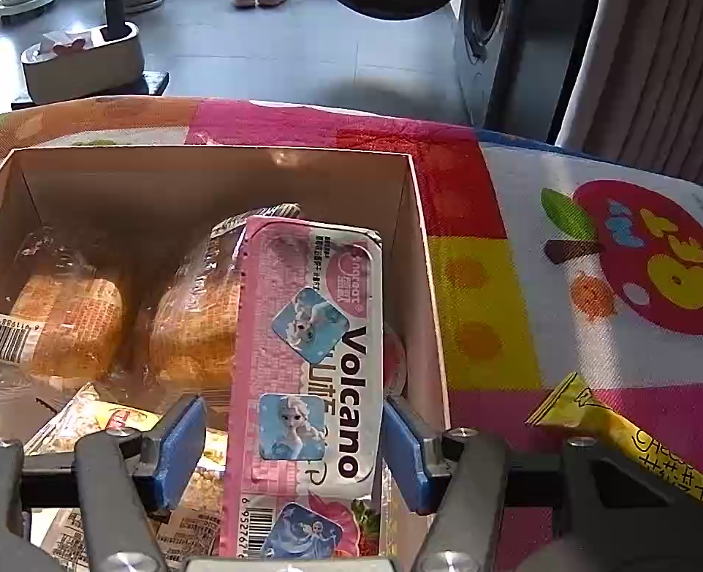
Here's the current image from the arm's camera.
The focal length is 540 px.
<question>How much larger is the depth of the yellow sachet at (641,443) than that of the pink Volcano pack at (308,354)?</question>
<answer>Approx. 6.4 centimetres.</answer>
<question>For the log: distance between the yellow sachet at (641,443) and the pink Volcano pack at (308,354)?</question>
<answer>Approx. 15.9 centimetres.</answer>
<question>I'd like the distance from the camera to the cardboard box at (422,252).</question>
<answer>Approx. 20.4 centimetres.</answer>
<question>What's farther from the viewpoint: the play mat at (610,252) or the spot at pixel (484,140)?</question>
<answer>The spot at pixel (484,140).</answer>
<question>Tell me: the spot at pixel (500,228) or the spot at pixel (622,163), which is nearer the camera?</question>
<answer>The spot at pixel (500,228).</answer>
<question>does the spot at pixel (221,344) exceed 40 centimetres in distance from the camera
True or false?</question>
<answer>False.</answer>
